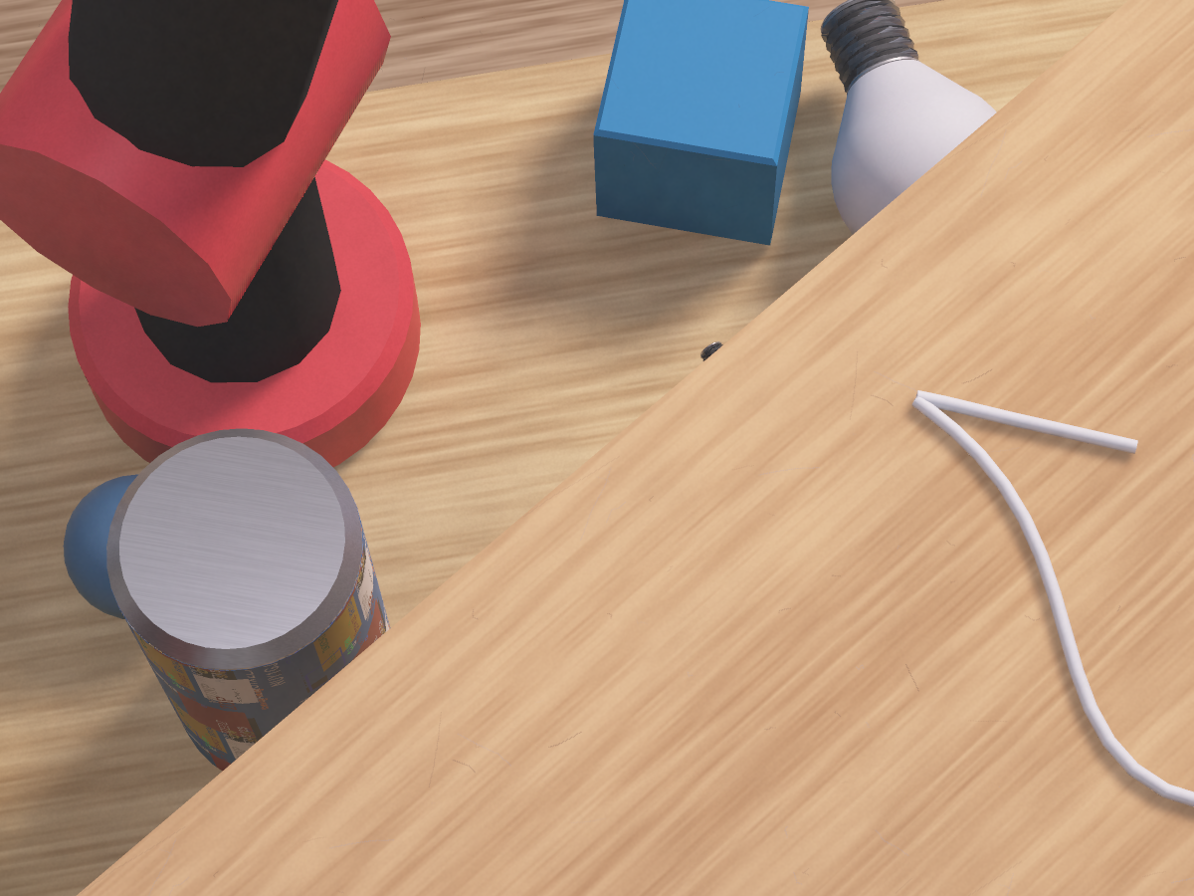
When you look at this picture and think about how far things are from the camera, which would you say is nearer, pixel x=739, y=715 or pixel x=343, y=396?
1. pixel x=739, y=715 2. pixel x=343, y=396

1.

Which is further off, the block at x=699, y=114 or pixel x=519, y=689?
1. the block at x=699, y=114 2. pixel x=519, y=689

1.

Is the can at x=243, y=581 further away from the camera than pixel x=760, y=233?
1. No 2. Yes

1.

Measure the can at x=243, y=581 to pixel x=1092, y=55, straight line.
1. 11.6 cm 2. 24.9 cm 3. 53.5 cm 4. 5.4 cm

2.

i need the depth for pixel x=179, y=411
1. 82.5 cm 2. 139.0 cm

1.

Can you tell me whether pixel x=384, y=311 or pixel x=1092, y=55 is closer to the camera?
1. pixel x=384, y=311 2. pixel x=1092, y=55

2.

